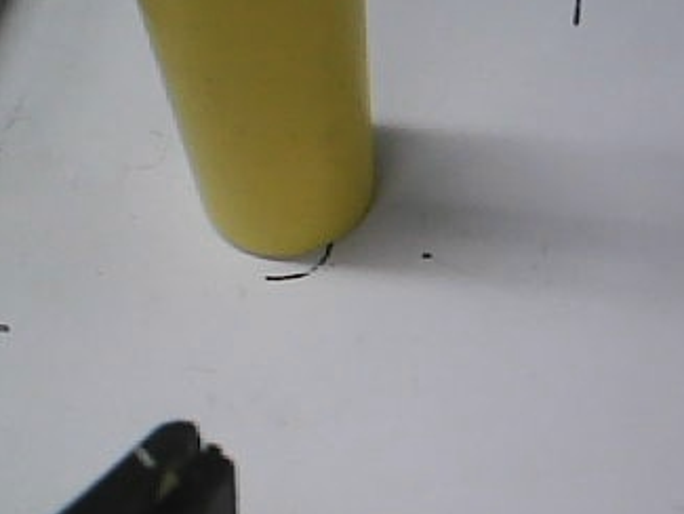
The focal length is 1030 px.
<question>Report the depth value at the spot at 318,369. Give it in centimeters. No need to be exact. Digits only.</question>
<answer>35</answer>
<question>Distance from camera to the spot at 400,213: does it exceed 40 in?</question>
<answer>No.</answer>
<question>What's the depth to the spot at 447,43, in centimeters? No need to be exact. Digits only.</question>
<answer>42</answer>
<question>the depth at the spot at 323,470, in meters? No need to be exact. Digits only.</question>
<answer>0.33</answer>
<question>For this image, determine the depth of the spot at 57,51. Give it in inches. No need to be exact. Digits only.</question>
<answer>17</answer>
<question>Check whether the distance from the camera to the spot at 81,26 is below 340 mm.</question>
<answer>No.</answer>
